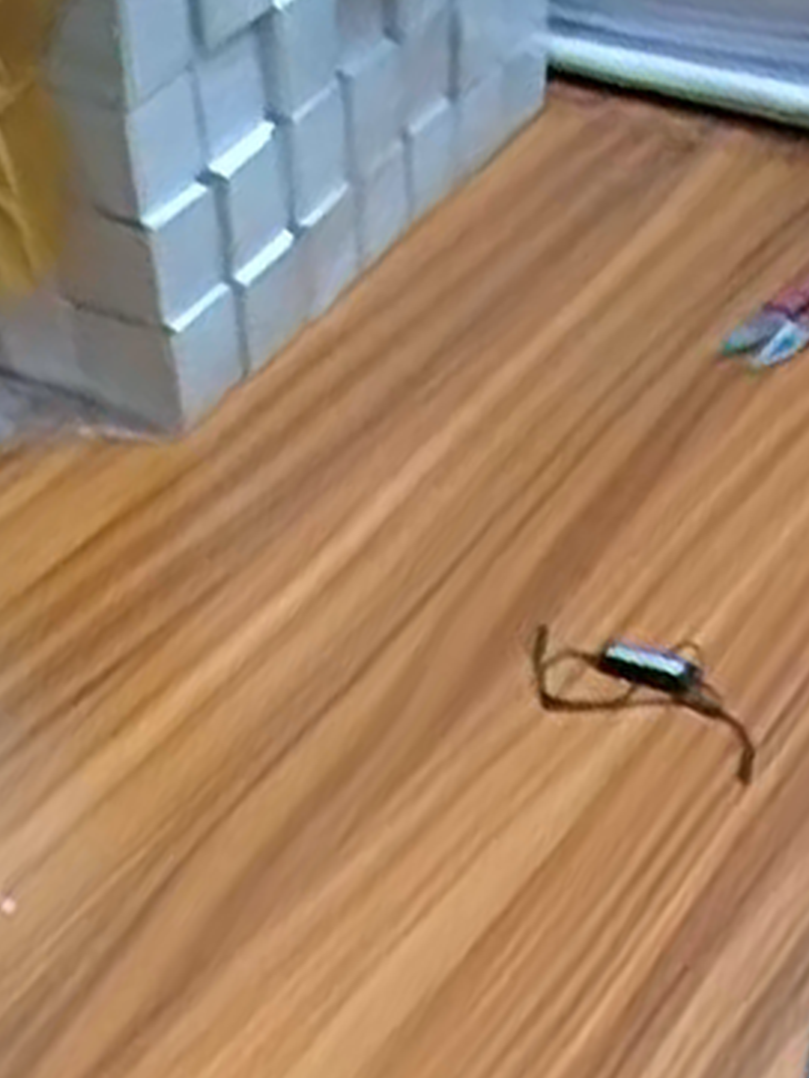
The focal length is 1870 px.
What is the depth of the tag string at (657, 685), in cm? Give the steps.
Endpoints: (528, 653), (755, 740)
Physical size: about 7.0 cm
Size in pixels = sqrt((755 - 528)^2 + (740 - 653)^2) = 243 px
Distance from the camera = focal length * physical size / size in pixels = 1870 * 7.0 / 243 = 53.9 cm
